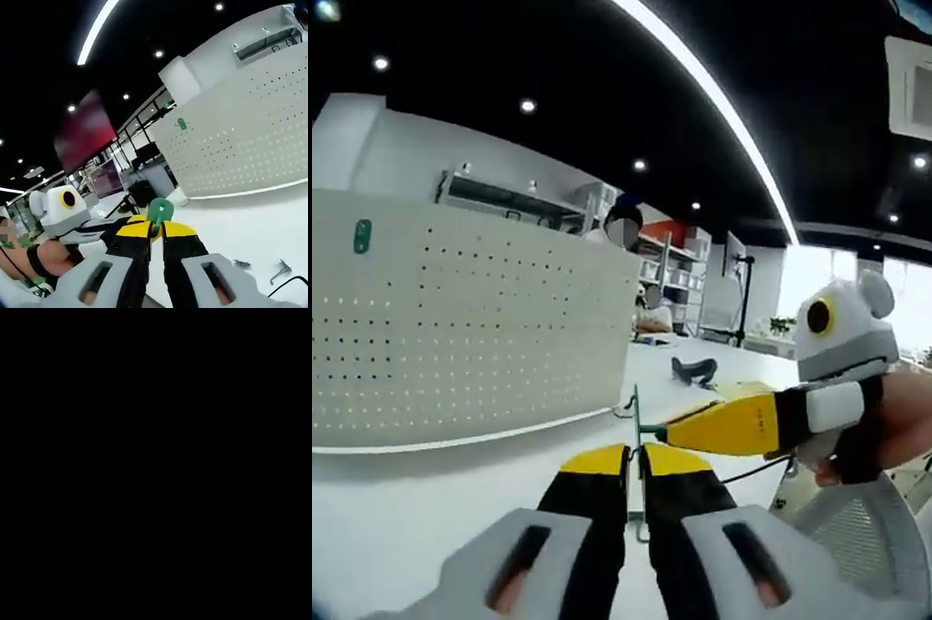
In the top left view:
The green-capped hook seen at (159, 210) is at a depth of 12.1 cm.
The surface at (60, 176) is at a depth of 519.5 cm.
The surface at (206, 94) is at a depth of 36.0 cm.
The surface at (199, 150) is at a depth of 46.0 cm.
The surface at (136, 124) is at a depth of 505.2 cm.
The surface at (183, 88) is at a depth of 258.0 cm.
